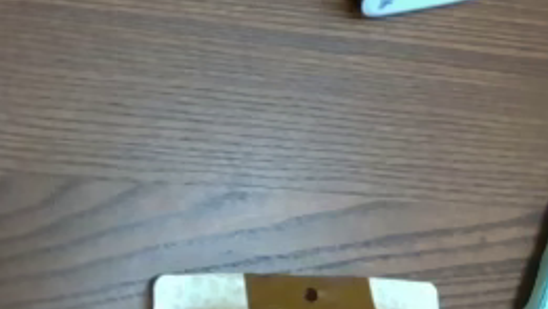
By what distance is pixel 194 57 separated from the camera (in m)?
0.364

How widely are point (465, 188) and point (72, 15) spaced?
23.3 centimetres

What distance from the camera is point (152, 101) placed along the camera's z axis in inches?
13.86

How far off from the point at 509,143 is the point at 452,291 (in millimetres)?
95

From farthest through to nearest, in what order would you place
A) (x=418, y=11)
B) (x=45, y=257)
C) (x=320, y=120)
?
(x=418, y=11)
(x=320, y=120)
(x=45, y=257)

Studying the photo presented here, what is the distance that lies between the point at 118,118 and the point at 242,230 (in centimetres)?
8.5

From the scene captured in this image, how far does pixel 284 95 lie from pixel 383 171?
0.224 feet

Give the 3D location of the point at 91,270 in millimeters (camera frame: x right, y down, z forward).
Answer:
(-89, 56, 325)

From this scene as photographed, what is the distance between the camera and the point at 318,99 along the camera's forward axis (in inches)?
14.84

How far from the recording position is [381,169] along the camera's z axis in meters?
0.378

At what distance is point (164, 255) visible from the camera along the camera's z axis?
33.6cm

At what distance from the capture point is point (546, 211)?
1.313 feet

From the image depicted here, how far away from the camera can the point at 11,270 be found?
316mm

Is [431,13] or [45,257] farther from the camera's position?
[431,13]

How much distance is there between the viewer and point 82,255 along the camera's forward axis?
326mm

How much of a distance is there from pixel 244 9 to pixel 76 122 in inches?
4.35

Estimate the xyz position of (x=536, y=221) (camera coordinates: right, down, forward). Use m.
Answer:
(0.151, 0.039, 0.396)

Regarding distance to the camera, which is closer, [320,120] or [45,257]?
[45,257]

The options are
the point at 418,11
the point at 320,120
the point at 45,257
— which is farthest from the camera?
the point at 418,11

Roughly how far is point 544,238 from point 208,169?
199mm

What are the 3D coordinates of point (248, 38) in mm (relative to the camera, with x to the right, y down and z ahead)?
(-14, -62, 374)

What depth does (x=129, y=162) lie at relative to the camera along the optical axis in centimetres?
34.2
